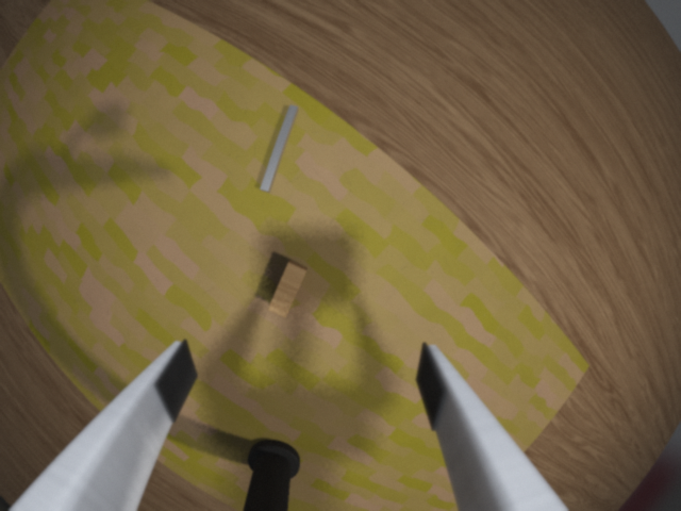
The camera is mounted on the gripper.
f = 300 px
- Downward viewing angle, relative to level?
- 85 deg
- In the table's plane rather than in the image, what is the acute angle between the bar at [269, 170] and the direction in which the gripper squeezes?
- 73 deg
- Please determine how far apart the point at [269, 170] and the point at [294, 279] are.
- 15 cm
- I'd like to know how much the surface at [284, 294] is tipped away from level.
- 0 deg
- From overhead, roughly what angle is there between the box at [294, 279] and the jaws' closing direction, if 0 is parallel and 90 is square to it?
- 65 deg
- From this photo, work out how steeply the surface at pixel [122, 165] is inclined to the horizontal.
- 0 deg
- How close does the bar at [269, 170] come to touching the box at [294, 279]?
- 10 cm
